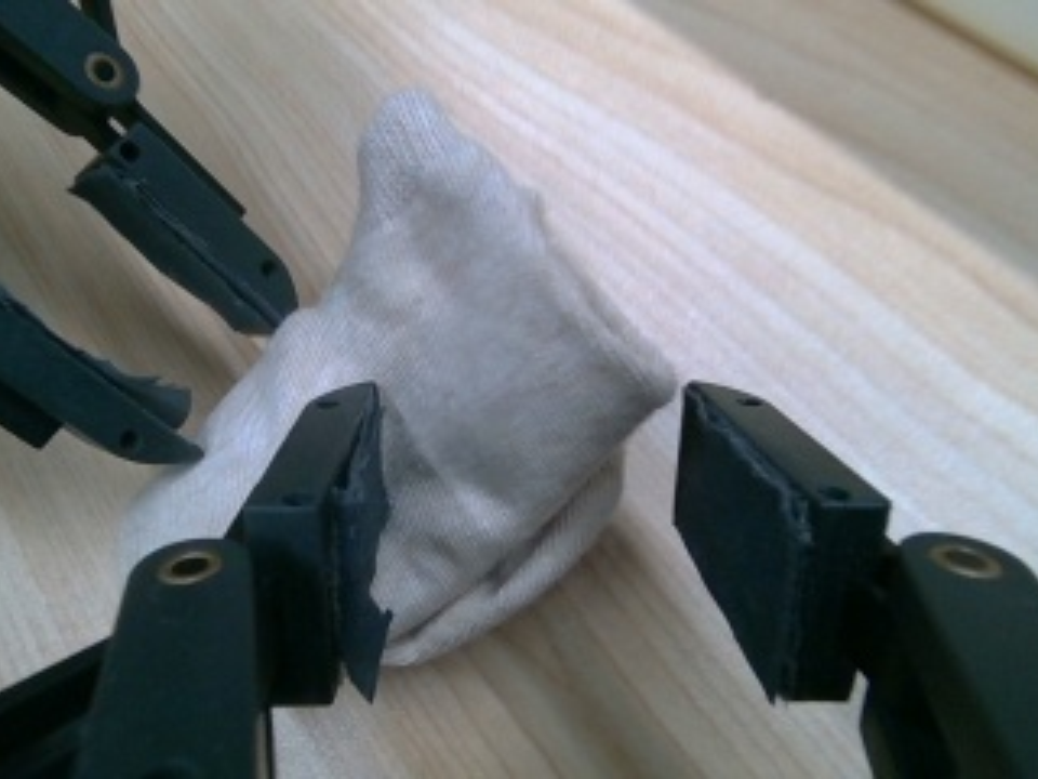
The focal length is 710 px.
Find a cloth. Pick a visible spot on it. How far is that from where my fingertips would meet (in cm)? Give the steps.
Where the fingertips would meet: pixel (524, 430), depth ≈ 11.2 cm
Cloth: pixel (458, 316), depth ≈ 8.7 cm
Forward = object depth − fingertip depth = 8.7 − 11.2 = -2.5 cm
Right of the fingertips ≈ -1.0 cm
Down from the fingertips ≈ -1.5 cm
Total distance = √(forward² + right² + down²) = √((-2.5)² + (-1.0)² + (-1.5)²) = 3.1 cm
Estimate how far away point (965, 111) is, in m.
0.149
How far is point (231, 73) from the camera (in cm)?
17.6
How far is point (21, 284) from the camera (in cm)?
15.6
